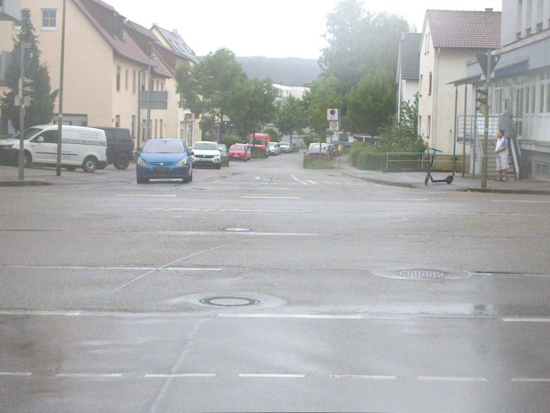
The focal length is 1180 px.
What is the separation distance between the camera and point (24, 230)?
20.9m

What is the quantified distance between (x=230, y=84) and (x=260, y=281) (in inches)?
2467

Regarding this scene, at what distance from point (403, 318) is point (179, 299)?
270cm

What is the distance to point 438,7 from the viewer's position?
77.7m

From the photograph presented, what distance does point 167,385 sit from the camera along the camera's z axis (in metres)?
8.81

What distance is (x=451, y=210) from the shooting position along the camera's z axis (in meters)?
25.0

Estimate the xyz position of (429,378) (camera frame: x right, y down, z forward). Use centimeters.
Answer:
(120, 132, 915)

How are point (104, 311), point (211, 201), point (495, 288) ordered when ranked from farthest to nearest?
point (211, 201) > point (495, 288) > point (104, 311)

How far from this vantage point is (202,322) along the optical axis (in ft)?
39.7

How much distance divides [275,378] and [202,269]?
270 inches

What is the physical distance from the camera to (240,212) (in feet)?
80.6

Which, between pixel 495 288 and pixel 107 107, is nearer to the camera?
pixel 495 288

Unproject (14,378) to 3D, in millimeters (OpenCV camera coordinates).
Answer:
(-2014, 1319, 9124)

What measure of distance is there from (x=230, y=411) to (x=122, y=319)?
15.5 feet

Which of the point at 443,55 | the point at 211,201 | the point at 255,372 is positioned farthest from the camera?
the point at 443,55

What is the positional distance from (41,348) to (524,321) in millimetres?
5086

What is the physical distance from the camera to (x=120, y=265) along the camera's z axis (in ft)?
53.0

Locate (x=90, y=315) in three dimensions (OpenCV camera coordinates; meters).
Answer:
(-1.95, 1.14, 12.47)

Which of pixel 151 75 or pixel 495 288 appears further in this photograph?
pixel 151 75

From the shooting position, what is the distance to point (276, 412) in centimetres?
780

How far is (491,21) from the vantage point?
7630cm

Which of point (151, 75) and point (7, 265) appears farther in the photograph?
point (151, 75)

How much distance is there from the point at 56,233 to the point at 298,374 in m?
11.7
